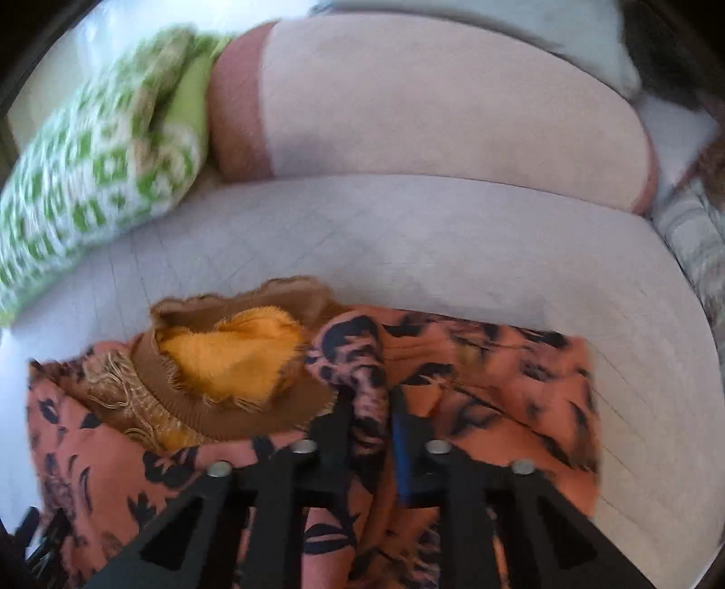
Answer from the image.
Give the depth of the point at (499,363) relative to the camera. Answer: 16.2 centimetres
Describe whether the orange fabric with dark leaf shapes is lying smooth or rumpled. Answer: Rumpled, with folds
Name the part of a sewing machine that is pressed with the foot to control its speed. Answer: The foot pedal
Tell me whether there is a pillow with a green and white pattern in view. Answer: Yes, there is a green and white patterned pillow at the upper left.
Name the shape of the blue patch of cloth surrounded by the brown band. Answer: The patch of cloth surrounded by the brown band is yellow-orange, not blue, and it has an irregular shape.
